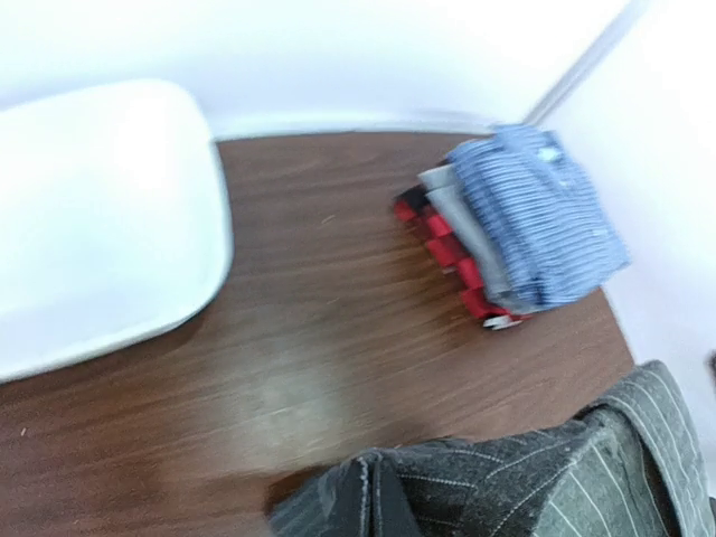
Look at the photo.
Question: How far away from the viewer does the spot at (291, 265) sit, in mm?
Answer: About 386 mm from the camera.

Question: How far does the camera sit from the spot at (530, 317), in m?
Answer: 0.484 m.

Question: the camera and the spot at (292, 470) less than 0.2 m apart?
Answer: nope

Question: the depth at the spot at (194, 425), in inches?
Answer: Depth: 11.2 in.

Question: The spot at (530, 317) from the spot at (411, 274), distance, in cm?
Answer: It comes to 18.9 cm.

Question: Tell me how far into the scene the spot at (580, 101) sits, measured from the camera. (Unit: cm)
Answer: 59.1 cm or so.

